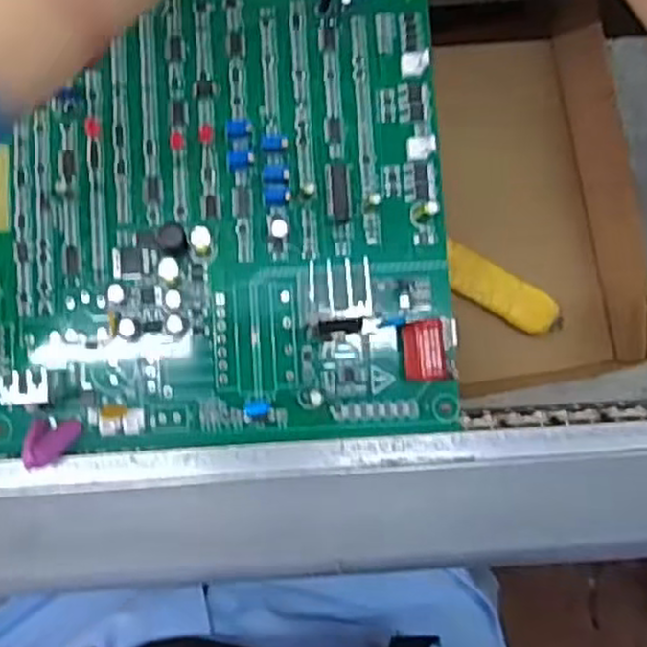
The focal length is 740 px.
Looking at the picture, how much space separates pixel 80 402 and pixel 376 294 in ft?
0.391

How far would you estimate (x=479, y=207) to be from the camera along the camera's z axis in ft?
1.412

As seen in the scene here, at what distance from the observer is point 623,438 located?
0.290 metres

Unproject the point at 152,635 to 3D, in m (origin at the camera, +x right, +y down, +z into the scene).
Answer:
(-0.086, 0.154, 0.362)

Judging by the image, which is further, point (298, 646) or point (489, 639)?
point (489, 639)

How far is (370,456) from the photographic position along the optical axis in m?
0.277

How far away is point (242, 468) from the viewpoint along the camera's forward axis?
269mm

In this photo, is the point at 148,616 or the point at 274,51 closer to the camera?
the point at 274,51

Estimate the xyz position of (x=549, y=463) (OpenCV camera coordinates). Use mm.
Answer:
(79, 50, 283)

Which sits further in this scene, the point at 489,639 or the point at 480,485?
the point at 489,639

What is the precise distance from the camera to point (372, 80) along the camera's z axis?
29.2 cm

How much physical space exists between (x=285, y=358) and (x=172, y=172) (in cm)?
8.4

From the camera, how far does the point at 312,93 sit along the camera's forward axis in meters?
0.288

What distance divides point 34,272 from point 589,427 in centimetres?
21.6

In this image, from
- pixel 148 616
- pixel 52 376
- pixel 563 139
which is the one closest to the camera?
pixel 52 376

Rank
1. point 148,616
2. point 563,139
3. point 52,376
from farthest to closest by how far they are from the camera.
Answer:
1. point 563,139
2. point 148,616
3. point 52,376

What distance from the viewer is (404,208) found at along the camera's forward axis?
29.1cm

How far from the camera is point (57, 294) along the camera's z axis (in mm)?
269

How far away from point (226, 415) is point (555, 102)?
0.843ft

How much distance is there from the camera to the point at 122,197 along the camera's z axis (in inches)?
10.83

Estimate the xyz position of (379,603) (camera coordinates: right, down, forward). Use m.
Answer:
(0.027, 0.153, 0.419)

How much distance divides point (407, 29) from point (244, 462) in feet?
0.587

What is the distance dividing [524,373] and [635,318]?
0.060 metres
